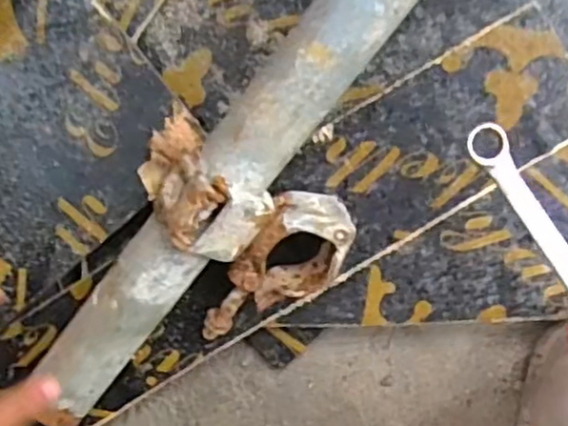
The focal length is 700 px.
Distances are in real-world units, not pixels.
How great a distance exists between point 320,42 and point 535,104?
0.547ft

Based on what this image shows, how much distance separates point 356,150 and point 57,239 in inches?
8.73

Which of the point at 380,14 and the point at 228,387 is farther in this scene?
the point at 228,387

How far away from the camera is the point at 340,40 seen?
391 mm

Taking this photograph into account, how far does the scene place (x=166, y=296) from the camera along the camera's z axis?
452 millimetres

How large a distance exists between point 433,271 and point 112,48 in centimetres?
27.4

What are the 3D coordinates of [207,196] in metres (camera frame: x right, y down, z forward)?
(-0.045, -0.009, 0.408)

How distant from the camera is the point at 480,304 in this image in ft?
1.622

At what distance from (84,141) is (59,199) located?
4.6 centimetres

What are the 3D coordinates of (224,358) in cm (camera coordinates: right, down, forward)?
(-4.7, 11.4, 54.6)

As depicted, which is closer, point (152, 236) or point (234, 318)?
point (152, 236)

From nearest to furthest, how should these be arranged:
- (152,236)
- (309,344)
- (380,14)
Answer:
(380,14)
(152,236)
(309,344)

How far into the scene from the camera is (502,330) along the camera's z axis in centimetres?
53.2

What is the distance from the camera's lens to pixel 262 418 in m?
0.548

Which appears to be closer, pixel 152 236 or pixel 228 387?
pixel 152 236

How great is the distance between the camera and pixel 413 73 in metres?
0.473

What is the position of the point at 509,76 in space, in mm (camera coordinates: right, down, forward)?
(151, -91, 466)

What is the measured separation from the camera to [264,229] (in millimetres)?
443

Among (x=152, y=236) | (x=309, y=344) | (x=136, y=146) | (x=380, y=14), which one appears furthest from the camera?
(x=309, y=344)

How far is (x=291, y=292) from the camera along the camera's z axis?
460 mm

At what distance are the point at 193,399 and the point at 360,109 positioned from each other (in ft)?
0.860

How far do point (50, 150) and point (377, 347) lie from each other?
28.4 centimetres

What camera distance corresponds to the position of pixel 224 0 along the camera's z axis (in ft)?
1.615
